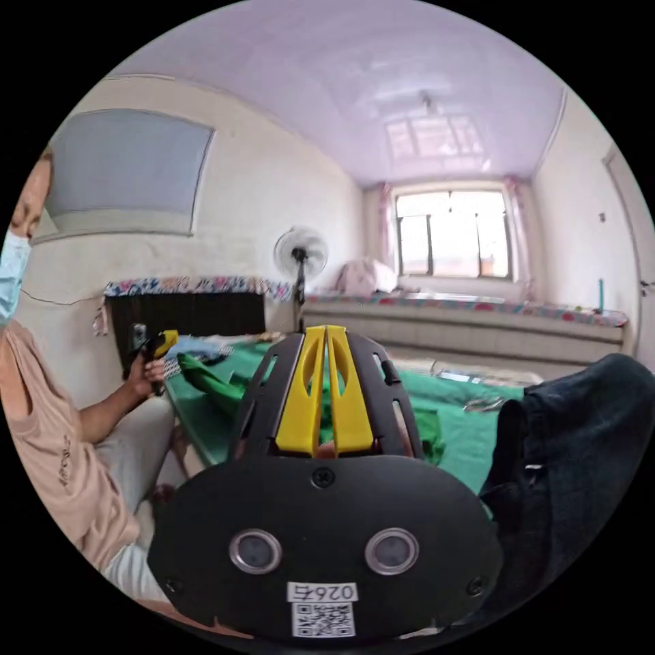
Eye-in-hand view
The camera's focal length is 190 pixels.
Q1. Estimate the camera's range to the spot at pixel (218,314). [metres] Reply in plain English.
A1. Around 1.54 meters.

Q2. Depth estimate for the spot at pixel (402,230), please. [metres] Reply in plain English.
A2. It's 3.55 meters away.

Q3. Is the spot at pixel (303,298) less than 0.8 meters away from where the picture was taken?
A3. nope

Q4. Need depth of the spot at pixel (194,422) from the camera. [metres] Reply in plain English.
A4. The spot at pixel (194,422) sits about 0.48 meters away.

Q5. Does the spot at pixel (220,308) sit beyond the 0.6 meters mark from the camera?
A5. yep

